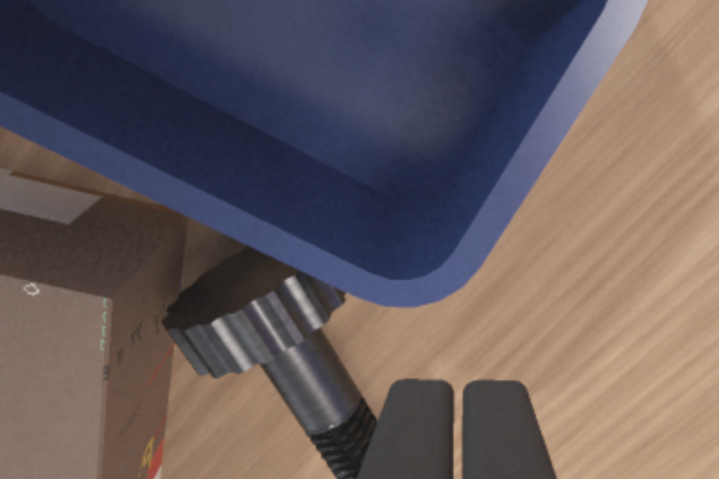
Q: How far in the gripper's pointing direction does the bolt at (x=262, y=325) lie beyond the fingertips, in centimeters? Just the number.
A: 8.3
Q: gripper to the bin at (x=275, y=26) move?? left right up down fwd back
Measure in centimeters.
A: left 4.7, up 3.3 and forward 12.3
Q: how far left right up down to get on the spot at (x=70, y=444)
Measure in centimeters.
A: left 9.6 and down 6.0
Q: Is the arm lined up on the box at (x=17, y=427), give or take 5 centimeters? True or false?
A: False.
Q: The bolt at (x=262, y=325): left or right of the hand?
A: left
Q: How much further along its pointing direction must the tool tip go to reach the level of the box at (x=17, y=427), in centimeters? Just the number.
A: 7.6
